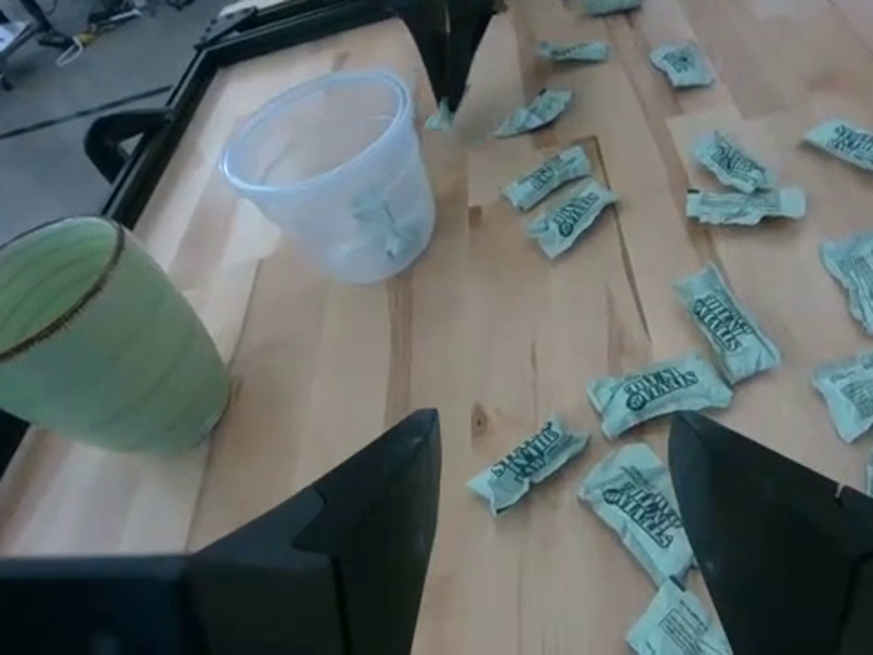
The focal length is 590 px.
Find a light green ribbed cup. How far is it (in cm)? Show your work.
Position in the image: (68, 335)
Endpoints: (44, 426), (139, 246)
Span in pixels = √((139 − 44)² + (426 − 246)²) = 204 px
Real span ≈ 8.5 cm
Distance from the camera = focal length × real span ÷ span in pixels = 590 × 8.5 ÷ 204 = 24.6 cm
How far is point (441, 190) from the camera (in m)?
0.387
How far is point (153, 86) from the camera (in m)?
2.828
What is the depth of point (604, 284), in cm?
30.3
